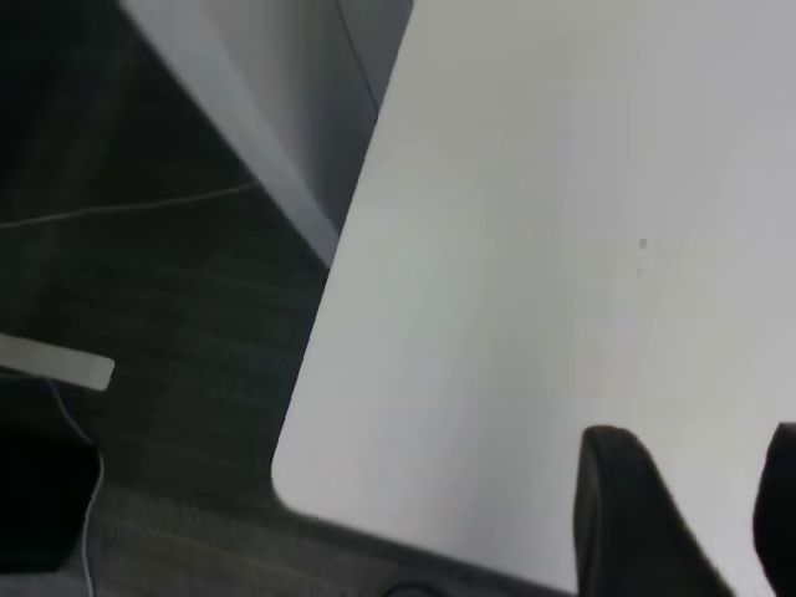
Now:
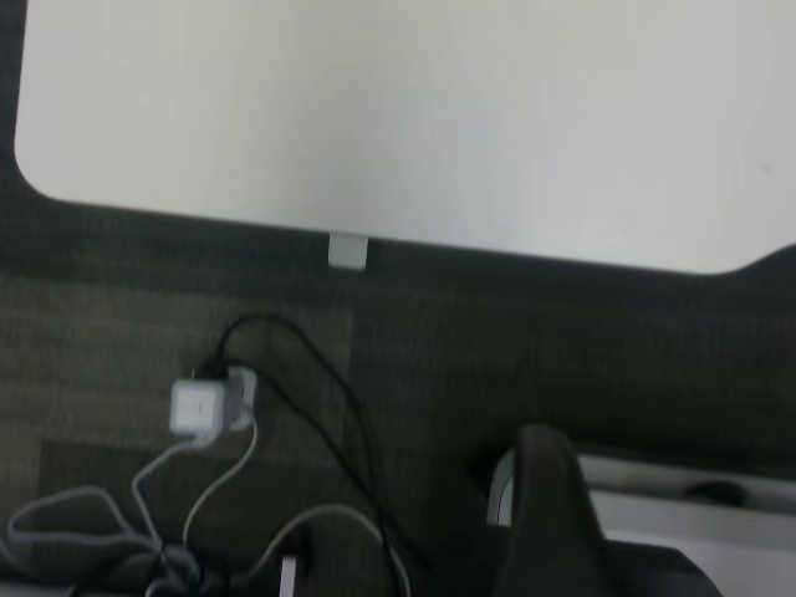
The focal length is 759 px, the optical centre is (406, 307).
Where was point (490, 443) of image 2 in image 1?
out of view
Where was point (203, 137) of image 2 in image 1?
[424, 472]
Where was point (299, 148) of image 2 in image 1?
[503, 492]
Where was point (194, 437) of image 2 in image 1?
out of view
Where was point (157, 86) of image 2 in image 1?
[393, 425]
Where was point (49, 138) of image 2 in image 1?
[302, 457]
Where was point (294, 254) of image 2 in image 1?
hidden
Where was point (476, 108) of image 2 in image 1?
[667, 479]
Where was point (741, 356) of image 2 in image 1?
out of view
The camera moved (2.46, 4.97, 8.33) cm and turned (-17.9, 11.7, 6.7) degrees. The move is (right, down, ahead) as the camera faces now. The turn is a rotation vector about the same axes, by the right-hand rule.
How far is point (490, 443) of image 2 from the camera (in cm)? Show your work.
In image 1: out of view, so can't triangulate
Estimated depth ~ 75.5 cm
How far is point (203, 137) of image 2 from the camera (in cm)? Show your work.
In image 1: (424, 472)
Lens distortion: small
Corrected for the turn = (424, 472) rotated by (17.9, -11.7, -6.7) degrees = (273, 238)
Parallax in y = 238 - 137 = 101 px
Pixels from centre = 238 - 307 = -69 px
Depth = (focal length * move down - pixels from centre * move ahead) / parallax = (759 * 4.97 - (-69) * 8.33) / 101 = (3772.23 - (-574.77)) / 101 = 4347 / 101 = 43.0 cm
